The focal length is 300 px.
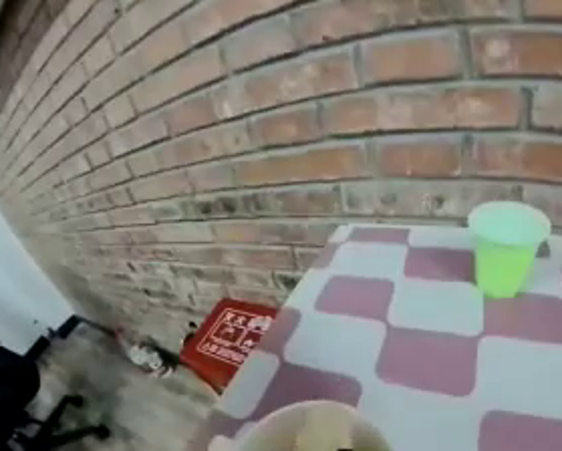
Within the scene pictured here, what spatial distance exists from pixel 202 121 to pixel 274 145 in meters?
0.14

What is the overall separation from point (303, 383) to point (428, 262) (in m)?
0.21

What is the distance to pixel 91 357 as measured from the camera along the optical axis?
1.77 m

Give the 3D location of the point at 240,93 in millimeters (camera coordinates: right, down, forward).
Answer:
(-62, -200, 465)

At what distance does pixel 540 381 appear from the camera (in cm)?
16.8

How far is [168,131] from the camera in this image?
0.58 m

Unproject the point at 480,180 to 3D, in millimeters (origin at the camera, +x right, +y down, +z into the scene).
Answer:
(247, -68, 346)

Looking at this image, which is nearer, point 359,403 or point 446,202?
point 359,403

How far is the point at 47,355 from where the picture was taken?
198.6 cm

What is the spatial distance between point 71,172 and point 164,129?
1.678 feet

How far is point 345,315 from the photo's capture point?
30.4 cm

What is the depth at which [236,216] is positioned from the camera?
0.61 meters

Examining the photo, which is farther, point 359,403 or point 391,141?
point 391,141

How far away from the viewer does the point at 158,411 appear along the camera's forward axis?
1.24 m

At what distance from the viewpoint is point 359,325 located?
0.28 meters

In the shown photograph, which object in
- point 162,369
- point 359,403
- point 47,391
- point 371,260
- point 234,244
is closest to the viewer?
point 359,403

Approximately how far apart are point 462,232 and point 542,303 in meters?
0.16
